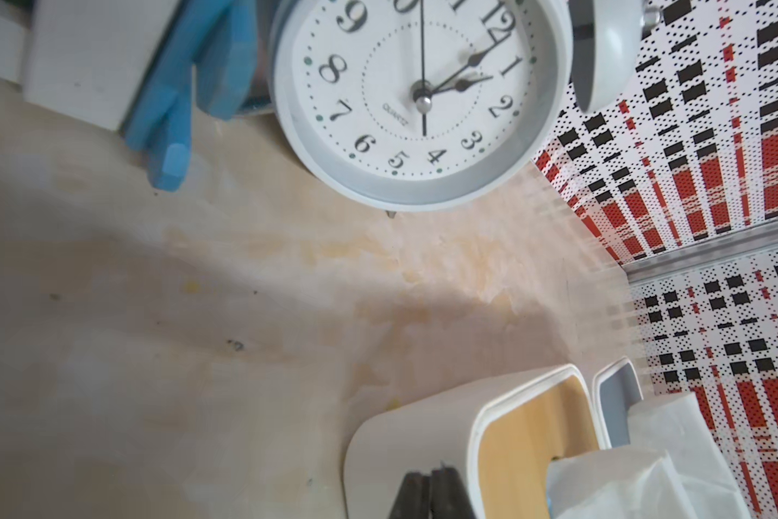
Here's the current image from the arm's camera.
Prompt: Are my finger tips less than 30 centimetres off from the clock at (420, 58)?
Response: yes

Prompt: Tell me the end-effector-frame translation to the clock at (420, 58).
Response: left 0.3 centimetres / up 9.6 centimetres / forward 8.2 centimetres

